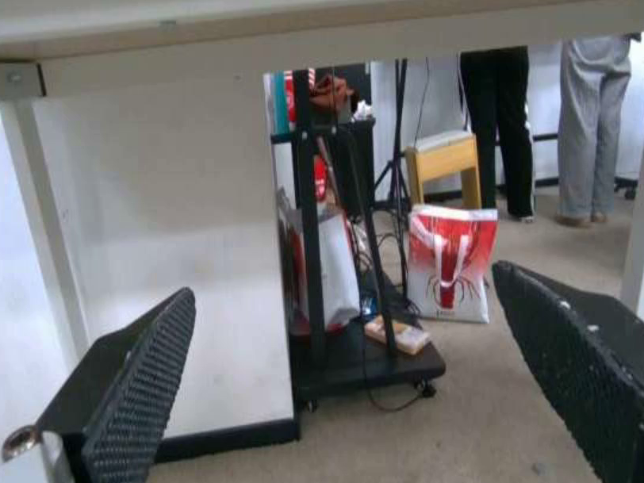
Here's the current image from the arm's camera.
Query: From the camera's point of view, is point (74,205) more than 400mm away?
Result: yes
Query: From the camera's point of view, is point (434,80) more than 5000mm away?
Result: no
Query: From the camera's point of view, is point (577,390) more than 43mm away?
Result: yes
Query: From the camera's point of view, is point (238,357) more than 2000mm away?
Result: no
